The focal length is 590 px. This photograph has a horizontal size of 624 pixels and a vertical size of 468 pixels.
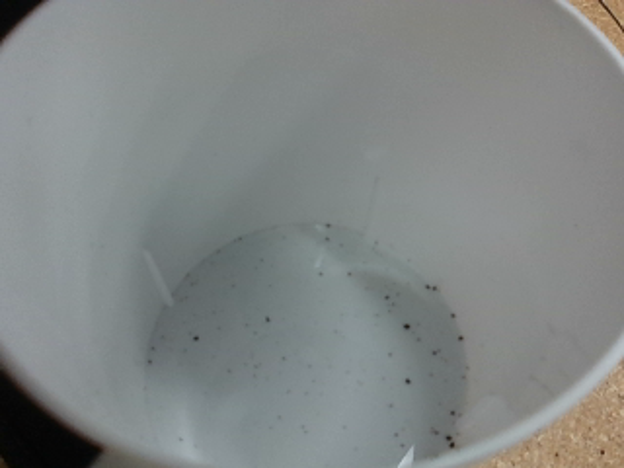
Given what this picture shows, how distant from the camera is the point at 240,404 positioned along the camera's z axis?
15.1cm

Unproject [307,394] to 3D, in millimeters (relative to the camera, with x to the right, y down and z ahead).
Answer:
(-4, 41, 153)

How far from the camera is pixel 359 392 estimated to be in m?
0.153

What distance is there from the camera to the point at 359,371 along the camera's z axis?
6.13 inches

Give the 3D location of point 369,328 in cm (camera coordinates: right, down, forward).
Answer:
(1.3, 2.6, 16.1)

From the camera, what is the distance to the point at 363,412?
5.93 inches

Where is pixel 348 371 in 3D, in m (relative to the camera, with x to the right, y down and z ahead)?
(0.007, 0.036, 0.156)

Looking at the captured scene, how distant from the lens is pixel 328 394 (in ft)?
0.501

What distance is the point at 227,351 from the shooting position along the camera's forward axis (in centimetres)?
15.7

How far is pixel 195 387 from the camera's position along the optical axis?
0.152m

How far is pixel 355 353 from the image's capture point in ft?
0.518

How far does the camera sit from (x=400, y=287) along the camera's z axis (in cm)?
16.7
